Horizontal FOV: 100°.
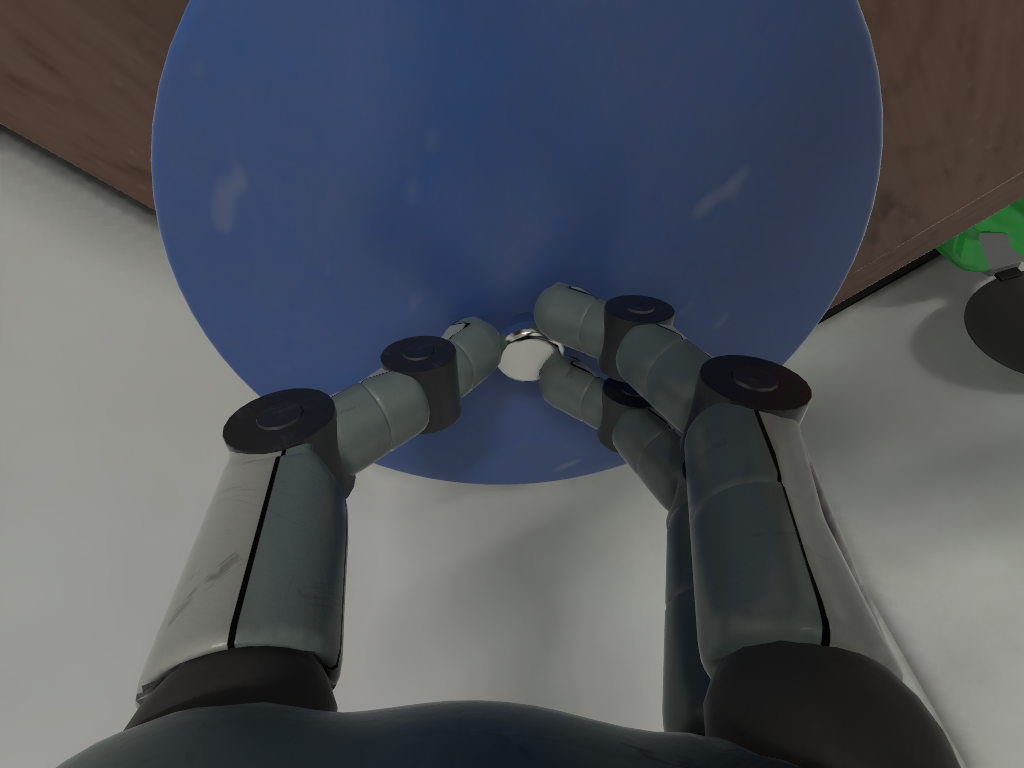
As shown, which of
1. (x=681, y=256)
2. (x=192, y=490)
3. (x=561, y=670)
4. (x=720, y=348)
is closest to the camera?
(x=681, y=256)

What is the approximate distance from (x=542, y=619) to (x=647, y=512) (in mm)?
210

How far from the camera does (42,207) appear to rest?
19.4cm

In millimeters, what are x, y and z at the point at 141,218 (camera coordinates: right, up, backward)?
(-193, 86, -225)

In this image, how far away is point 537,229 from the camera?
112 millimetres

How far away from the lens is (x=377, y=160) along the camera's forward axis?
99mm

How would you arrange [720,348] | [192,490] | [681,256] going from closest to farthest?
[681,256] → [720,348] → [192,490]

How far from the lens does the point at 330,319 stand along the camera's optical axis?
0.426ft

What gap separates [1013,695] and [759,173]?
1.21m

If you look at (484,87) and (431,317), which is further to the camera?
(431,317)

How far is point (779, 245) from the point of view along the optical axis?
12.1 centimetres

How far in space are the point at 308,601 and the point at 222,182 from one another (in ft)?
0.32

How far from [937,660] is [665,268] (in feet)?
3.98

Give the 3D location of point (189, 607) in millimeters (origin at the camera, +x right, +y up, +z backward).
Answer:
(-39, -27, -52)

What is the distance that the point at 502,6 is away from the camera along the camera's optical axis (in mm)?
81

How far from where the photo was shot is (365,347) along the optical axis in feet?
0.45

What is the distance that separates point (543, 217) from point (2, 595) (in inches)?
7.57

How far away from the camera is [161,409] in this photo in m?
0.18

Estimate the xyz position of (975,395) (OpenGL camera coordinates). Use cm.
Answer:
(104.9, -2.6, -97.9)

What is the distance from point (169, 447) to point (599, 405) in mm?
178

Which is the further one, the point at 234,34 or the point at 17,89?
the point at 17,89

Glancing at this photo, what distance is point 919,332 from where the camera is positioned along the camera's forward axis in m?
1.11

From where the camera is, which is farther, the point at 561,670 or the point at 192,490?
the point at 561,670
